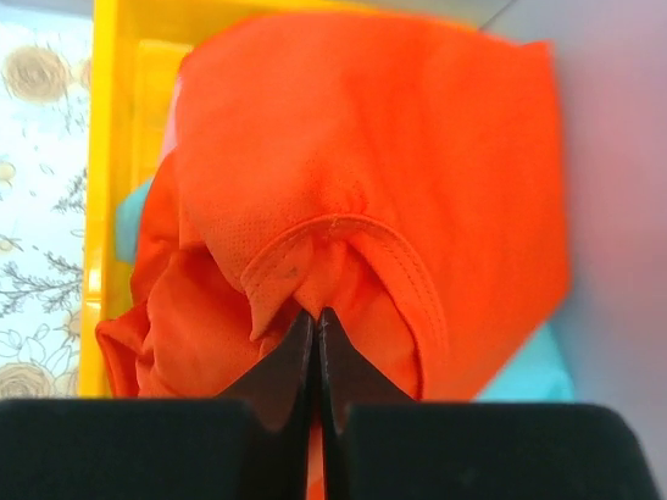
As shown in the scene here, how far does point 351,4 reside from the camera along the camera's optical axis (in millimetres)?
301

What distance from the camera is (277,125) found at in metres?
0.165

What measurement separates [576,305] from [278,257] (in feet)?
0.596

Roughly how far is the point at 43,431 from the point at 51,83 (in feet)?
1.110

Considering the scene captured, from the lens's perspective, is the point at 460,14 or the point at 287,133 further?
the point at 460,14

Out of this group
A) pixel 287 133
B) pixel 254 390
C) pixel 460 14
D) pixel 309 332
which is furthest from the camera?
pixel 460 14

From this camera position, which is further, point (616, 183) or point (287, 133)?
point (616, 183)

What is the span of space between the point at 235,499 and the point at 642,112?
0.809 feet

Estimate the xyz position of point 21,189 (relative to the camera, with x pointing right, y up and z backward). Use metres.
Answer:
(-0.197, 0.038, -0.295)

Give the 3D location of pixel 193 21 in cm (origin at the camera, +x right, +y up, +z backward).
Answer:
(-8.6, 14.0, -29.1)

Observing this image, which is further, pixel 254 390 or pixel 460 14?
pixel 460 14

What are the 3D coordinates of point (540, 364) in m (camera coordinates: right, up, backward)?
(0.104, -0.057, -0.240)

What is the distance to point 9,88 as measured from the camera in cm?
29.6

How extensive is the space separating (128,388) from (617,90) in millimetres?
278

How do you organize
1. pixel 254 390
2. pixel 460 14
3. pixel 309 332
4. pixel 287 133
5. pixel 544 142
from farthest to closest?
pixel 460 14 > pixel 544 142 > pixel 287 133 > pixel 309 332 > pixel 254 390

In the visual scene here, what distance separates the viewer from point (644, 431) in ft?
0.686

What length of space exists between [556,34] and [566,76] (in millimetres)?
27

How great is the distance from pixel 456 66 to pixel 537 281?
0.351 feet

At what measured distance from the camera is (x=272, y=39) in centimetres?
18.9

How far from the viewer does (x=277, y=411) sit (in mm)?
72

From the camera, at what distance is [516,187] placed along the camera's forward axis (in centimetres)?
23.0

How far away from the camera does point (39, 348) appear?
0.293 metres

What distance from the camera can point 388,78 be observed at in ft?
0.645
